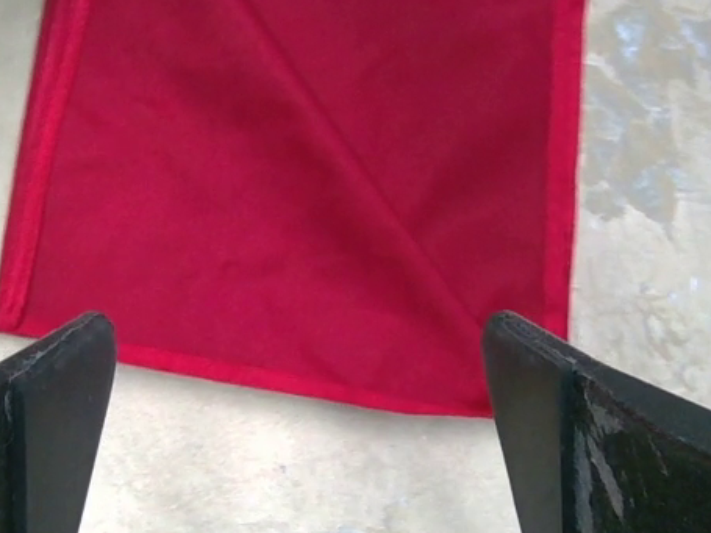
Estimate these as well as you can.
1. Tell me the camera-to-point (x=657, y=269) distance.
32.2 cm
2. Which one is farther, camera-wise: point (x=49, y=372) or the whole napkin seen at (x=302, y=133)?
the whole napkin seen at (x=302, y=133)
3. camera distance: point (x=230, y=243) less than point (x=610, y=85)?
yes
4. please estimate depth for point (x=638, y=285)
31.9 cm
